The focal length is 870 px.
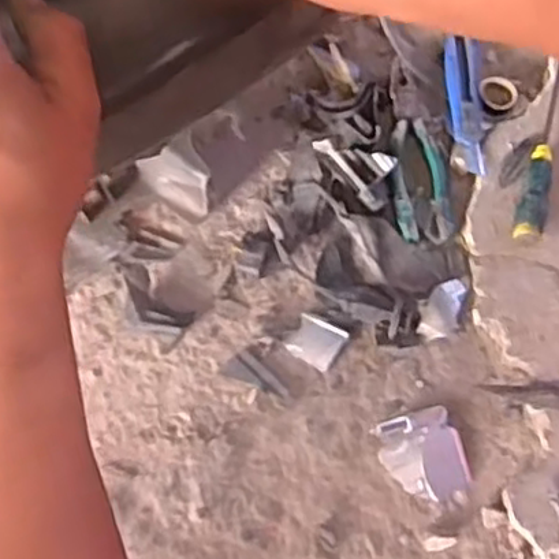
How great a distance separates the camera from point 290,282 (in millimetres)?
824

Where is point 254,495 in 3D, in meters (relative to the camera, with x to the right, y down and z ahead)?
(-0.020, 0.184, 0.766)

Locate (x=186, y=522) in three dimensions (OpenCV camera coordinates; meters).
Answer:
(-0.077, 0.204, 0.759)

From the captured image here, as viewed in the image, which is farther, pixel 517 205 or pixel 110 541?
pixel 517 205

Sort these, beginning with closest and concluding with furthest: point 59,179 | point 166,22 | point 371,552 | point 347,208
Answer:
point 59,179 → point 166,22 → point 371,552 → point 347,208

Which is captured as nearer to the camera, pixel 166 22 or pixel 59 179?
pixel 59 179

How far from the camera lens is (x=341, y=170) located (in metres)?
0.851

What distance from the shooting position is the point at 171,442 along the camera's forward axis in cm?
78.2

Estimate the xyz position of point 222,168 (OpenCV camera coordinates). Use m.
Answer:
(-0.057, -0.110, 0.863)

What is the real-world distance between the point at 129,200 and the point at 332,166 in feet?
0.659

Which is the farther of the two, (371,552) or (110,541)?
(371,552)

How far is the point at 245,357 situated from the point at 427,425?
17.3 centimetres

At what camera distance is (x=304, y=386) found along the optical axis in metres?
0.794

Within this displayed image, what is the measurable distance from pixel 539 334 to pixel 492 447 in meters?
0.113

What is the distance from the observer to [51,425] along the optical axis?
0.338 meters

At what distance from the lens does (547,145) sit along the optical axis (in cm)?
83.7

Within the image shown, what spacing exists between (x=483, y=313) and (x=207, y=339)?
0.838ft

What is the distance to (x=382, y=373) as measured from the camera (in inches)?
31.23

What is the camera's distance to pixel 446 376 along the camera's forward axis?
2.596 feet

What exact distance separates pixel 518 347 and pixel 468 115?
0.243 m

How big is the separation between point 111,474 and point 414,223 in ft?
1.170

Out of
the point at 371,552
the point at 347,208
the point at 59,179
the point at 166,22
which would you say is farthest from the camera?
the point at 347,208

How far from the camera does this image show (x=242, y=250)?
0.813 metres
